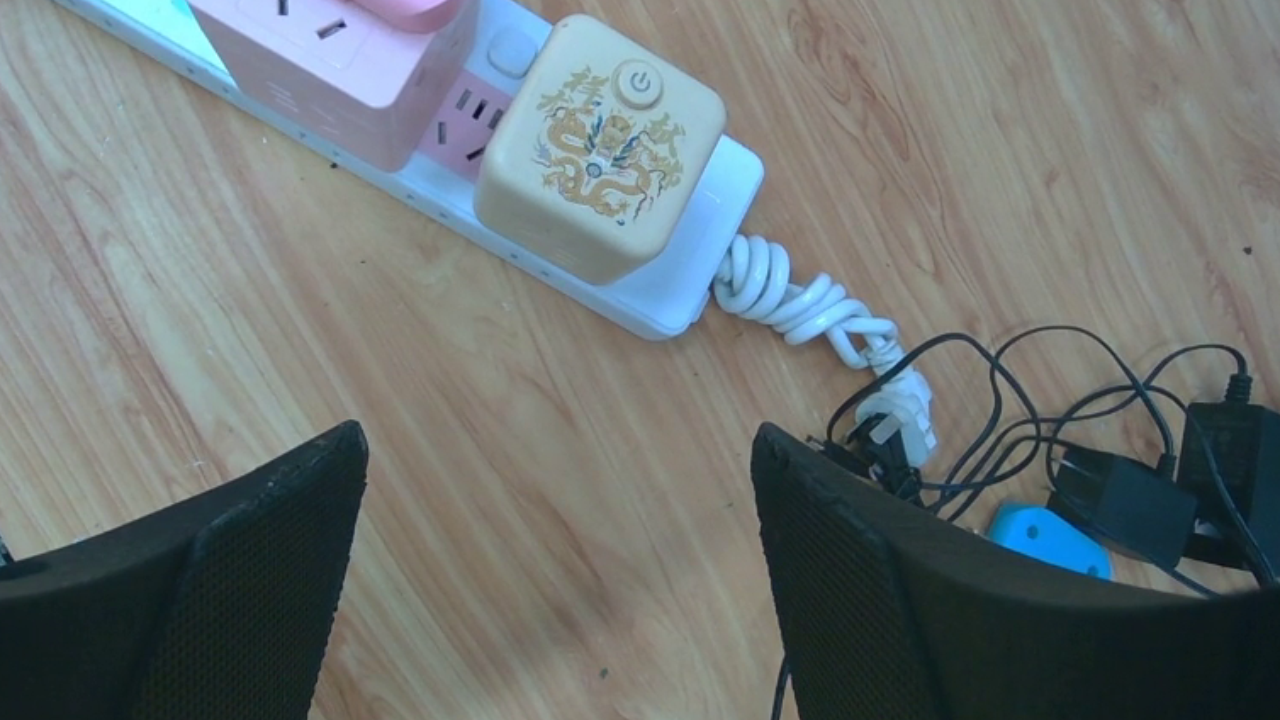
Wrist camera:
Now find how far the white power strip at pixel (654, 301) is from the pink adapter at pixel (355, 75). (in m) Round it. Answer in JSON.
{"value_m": 0.13}
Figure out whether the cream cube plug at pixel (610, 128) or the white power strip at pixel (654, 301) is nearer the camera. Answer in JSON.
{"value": "cream cube plug"}
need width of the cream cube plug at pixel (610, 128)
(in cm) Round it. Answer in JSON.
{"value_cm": 5}
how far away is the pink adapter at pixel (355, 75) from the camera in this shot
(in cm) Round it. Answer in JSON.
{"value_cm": 19}
